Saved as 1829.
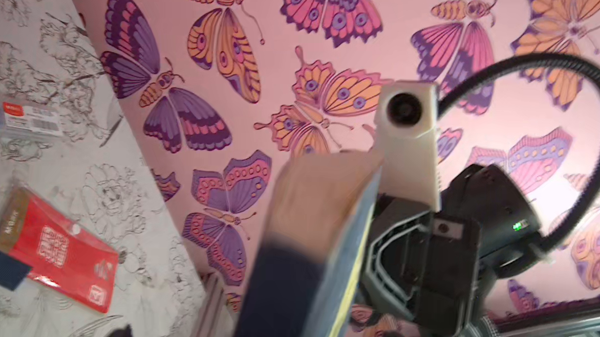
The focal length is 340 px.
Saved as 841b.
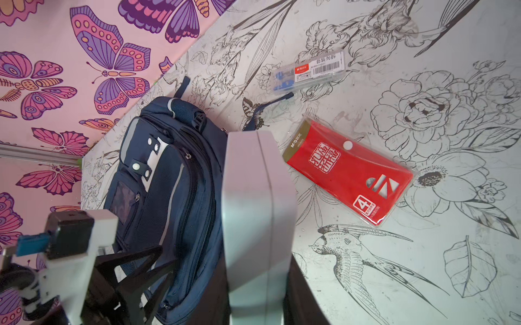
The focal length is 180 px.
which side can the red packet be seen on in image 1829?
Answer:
left
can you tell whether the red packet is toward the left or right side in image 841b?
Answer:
right
